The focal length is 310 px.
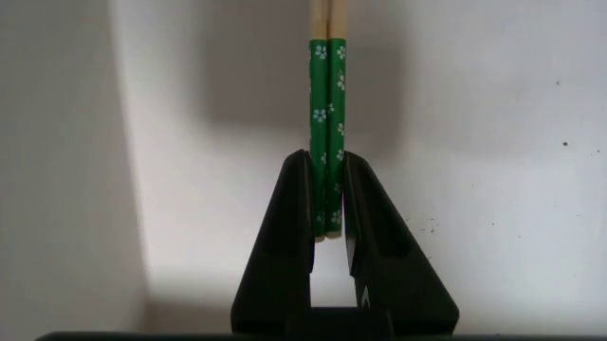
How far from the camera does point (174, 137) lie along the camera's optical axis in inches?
6.49

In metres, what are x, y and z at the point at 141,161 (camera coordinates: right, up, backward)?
(-0.088, 0.004, -0.169)

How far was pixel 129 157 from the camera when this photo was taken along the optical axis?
16.7 cm

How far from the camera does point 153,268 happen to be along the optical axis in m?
0.19

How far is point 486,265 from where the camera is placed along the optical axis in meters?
0.17

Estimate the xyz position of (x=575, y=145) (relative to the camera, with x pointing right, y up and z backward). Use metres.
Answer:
(0.132, 0.012, -0.148)

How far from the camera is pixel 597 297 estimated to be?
0.17 m

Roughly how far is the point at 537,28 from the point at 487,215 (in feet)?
0.30

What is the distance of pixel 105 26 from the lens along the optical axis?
14.8cm

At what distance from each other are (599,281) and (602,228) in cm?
3.3

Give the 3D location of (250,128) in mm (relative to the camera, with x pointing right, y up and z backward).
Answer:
(-26, 21, -161)

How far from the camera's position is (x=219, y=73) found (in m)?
0.15

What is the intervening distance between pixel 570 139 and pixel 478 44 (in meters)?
0.07

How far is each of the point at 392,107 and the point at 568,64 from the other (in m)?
0.08

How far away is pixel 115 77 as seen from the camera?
0.16m

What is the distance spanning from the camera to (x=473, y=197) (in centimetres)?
16.1

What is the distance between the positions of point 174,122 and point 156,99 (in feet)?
0.05

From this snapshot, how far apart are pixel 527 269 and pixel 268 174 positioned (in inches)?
6.05
